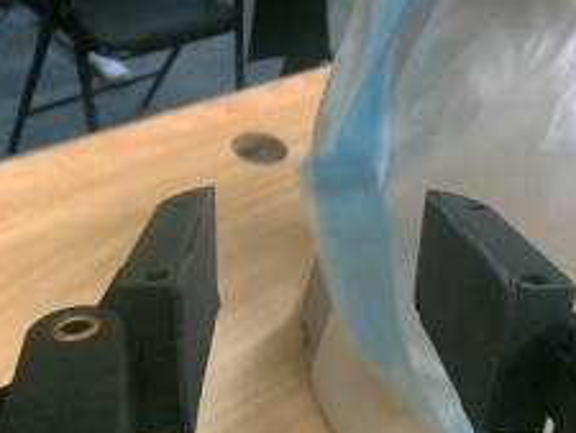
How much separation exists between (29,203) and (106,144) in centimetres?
9.0

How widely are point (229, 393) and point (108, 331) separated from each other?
0.816 feet

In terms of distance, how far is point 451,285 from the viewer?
93 millimetres

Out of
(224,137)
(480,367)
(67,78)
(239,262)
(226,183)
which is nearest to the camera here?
(480,367)

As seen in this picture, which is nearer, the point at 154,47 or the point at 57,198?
the point at 57,198

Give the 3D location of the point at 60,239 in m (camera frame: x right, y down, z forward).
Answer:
(-0.152, 0.015, 0.365)

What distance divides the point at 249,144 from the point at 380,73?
32.5 centimetres

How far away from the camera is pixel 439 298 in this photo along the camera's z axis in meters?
0.098

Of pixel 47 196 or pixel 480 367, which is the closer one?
pixel 480 367

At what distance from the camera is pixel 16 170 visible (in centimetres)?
40.7

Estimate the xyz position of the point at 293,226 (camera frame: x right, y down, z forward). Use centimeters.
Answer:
(0.3, 0.8, 41.9)

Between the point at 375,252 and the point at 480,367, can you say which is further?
the point at 375,252

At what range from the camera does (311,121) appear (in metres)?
0.539

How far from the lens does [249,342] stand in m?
0.332

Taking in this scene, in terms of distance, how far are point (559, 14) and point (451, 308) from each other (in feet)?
0.268

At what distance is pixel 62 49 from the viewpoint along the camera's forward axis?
171.4 cm

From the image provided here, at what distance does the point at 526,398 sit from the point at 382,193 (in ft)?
0.331

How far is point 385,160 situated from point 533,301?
103 millimetres

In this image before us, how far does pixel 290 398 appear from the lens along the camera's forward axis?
309 millimetres

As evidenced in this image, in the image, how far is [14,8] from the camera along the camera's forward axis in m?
1.964

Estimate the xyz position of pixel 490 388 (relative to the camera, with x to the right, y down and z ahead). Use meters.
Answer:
(0.029, 0.025, 0.080)

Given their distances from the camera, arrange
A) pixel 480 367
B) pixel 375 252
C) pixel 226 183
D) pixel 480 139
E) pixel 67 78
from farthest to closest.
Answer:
pixel 67 78 > pixel 226 183 > pixel 375 252 > pixel 480 139 > pixel 480 367

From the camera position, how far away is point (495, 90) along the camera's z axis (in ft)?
0.464
